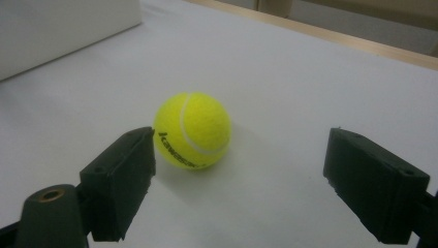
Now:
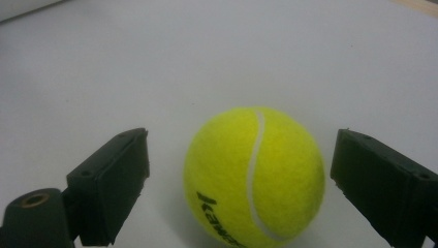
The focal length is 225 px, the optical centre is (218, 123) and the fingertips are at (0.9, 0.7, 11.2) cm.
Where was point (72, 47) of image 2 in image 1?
[80, 80]
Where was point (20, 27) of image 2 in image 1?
[41, 71]
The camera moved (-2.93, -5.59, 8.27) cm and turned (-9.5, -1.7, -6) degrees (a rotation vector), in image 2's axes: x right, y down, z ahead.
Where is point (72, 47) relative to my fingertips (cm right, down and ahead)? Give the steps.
Match in image 1: (80, 80)
Lens distortion: small
Without the rotation = (80, 80) rotated by (9.5, 1.7, 6) degrees = (90, 26)
Parallax in y = 26 - 47 = -21 px
Pixels from centre = 26 - 123 = -97 px
Depth = (focal length * move down - pixels from centre * move ahead) / parallax = (225 * (-5.59) - (-97) * 8.27) / (-21) = (-1257.75 - (-802.19)) / (-21) = -455.56 / (-21) = 21.7 cm
Right of the camera ~ -14.2 cm
Down from the camera ~ -7.5 cm
From the fingertips = (right, down, depth) - fingertips = (-14.2, -7.5, 21.7) - (0.9, 0.7, 11.2) = (-15.1, -8.2, 10.5) cm
Between the fingers? no
